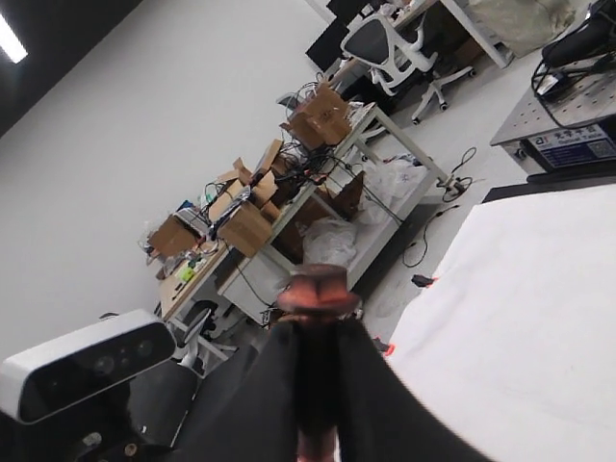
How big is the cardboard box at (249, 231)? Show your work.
True size ≈ 21.6 cm
Edge pixels: (231, 216), (263, 244)
Size in pixels = sqrt((263 - 231)^2 + (244 - 216)^2) = 43 px
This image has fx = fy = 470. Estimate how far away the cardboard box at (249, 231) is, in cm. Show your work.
Depth = focal length * true size / size in pixels = 470 * 21.6 / 43 = 236.1 cm
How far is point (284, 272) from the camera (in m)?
2.939
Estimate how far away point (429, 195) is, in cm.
285.2
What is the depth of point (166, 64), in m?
3.877
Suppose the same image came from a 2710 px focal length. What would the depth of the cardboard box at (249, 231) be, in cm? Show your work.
Depth = focal length * true size / size in pixels = 2710 * 21.6 / 43 = 1361.3 cm
